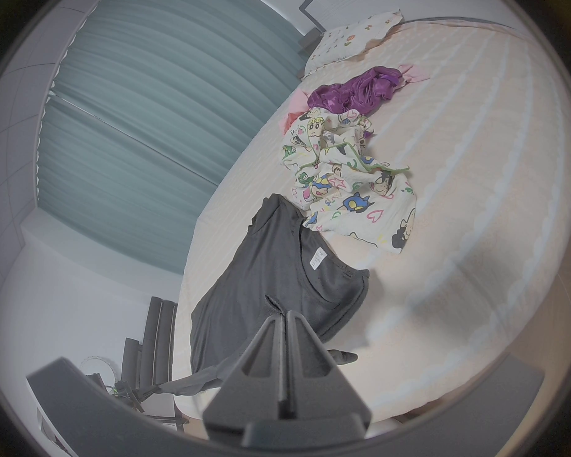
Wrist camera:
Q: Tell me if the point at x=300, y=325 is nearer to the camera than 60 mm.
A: nope
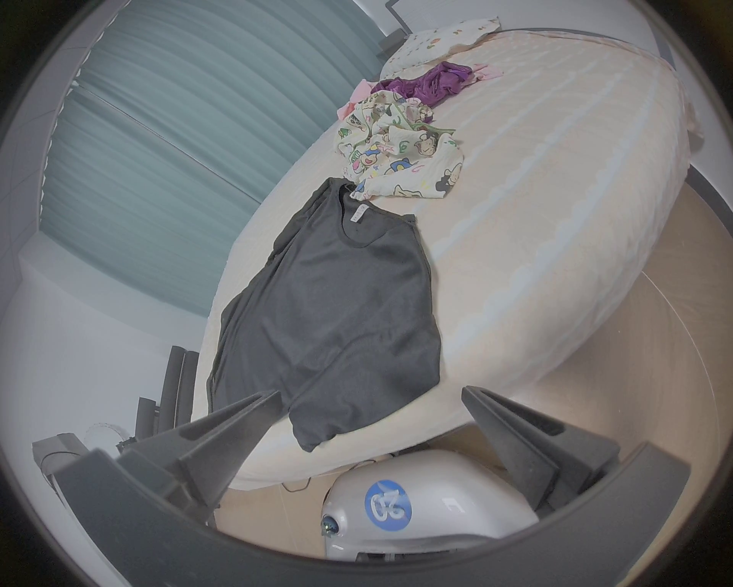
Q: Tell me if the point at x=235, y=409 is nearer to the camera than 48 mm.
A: nope
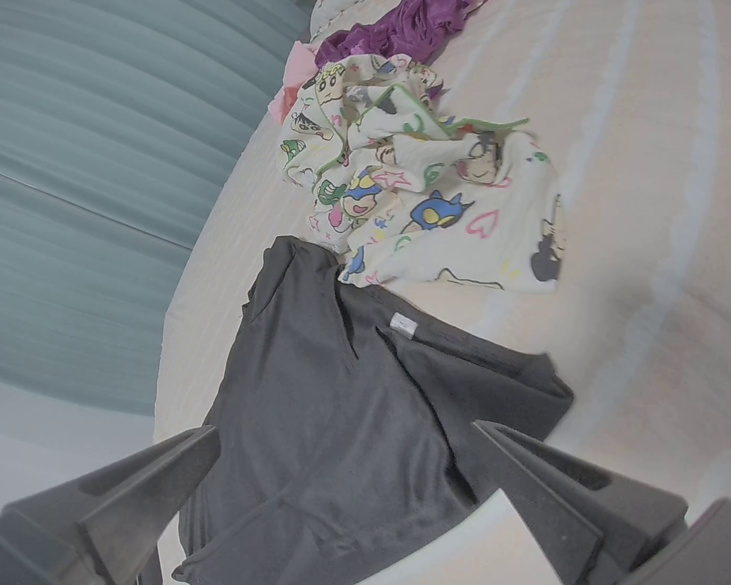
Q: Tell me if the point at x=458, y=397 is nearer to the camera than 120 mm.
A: nope
